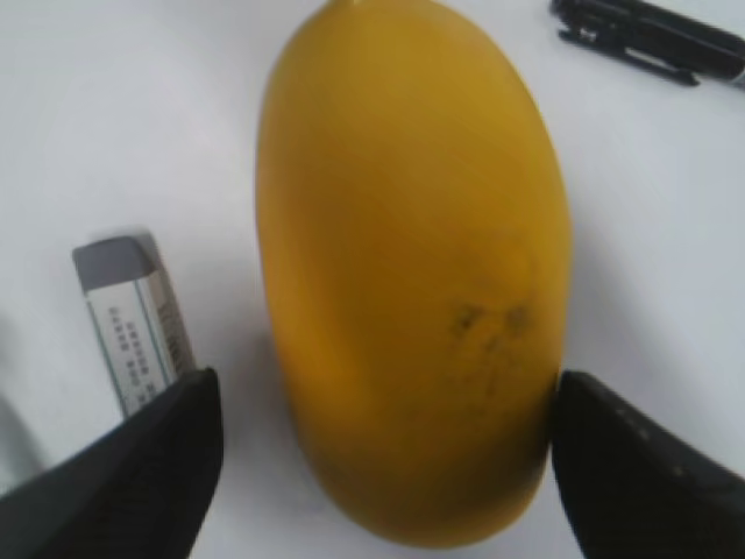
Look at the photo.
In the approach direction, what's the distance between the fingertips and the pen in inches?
1.9 in
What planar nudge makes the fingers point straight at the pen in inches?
2.8 in to the right / 2.9 in up
